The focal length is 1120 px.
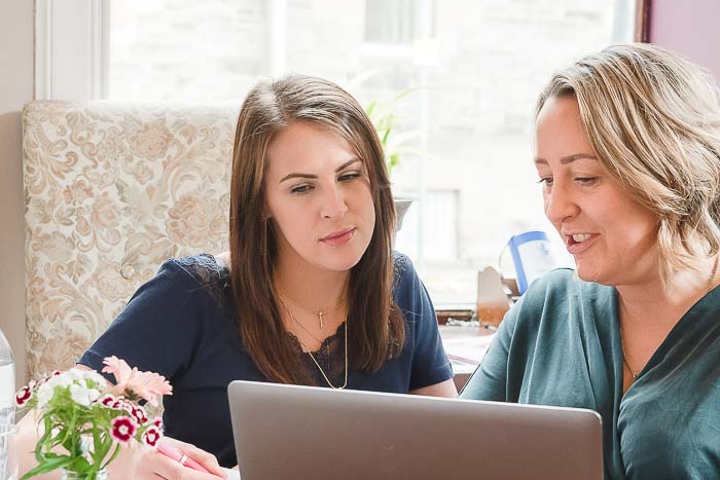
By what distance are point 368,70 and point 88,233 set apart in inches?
48.6

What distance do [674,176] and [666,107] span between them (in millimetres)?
87

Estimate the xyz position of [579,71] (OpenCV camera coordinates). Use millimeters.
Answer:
(282, -216, 1456)

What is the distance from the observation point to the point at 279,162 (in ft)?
5.73

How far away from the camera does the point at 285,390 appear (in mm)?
1003

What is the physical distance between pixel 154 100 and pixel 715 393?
204cm

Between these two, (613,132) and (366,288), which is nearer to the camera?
(613,132)

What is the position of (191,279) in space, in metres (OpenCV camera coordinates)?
(-0.26, 0.06, 1.75)

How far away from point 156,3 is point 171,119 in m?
0.66

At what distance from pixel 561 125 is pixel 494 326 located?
5.54ft

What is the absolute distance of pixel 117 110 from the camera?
2.64 meters

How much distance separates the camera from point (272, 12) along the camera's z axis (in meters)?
3.33

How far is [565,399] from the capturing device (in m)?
1.49

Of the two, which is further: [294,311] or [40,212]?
[40,212]

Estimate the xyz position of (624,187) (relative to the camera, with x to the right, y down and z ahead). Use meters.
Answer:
(0.33, -0.07, 1.41)

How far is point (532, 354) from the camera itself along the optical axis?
1606 millimetres

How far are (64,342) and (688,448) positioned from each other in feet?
5.34

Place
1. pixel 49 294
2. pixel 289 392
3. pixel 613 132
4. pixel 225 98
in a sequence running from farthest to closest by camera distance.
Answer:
pixel 225 98, pixel 49 294, pixel 613 132, pixel 289 392

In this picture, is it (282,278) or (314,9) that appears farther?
(314,9)

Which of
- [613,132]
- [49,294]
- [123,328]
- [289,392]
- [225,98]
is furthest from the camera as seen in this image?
[225,98]

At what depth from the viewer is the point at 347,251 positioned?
1710 millimetres

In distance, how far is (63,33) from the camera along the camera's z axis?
2.74 meters

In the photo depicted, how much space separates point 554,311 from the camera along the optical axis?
160 cm
